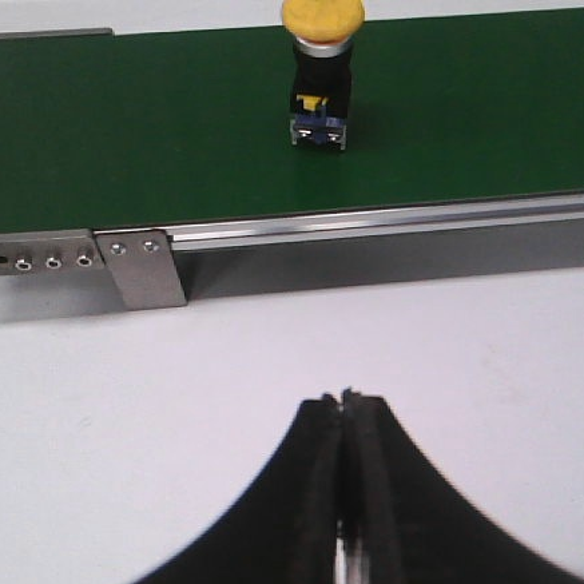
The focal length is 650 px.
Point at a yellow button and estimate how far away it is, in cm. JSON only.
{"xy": [324, 26], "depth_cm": 29.4}
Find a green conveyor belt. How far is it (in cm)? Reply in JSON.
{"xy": [98, 132], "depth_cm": 35.3}
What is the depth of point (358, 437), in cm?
10.2
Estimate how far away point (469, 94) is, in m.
0.38
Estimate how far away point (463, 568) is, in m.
0.07
